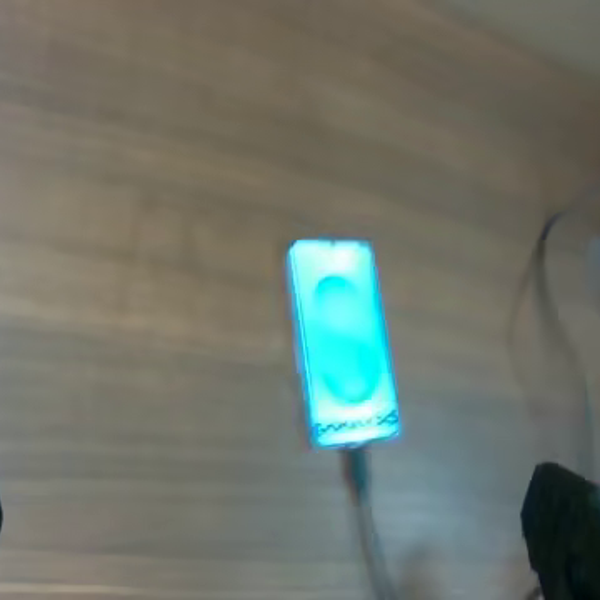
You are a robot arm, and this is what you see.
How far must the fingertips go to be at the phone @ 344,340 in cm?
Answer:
29.9 cm
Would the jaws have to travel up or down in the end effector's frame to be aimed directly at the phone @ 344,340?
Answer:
down
